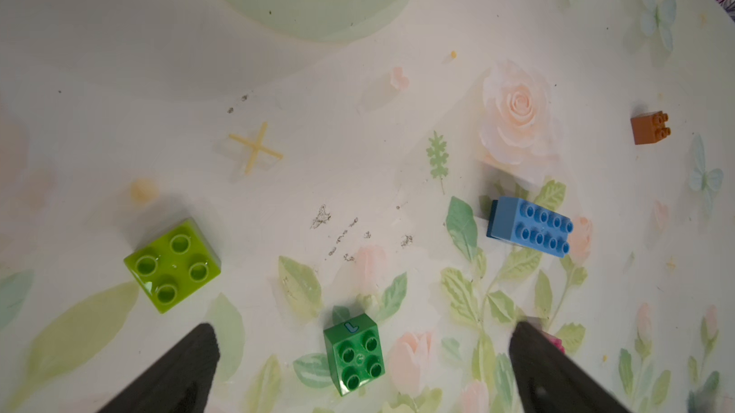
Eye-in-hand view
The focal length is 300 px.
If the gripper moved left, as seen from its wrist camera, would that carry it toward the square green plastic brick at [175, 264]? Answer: yes
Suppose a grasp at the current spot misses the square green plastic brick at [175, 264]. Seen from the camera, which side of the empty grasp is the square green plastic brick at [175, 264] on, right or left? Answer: left
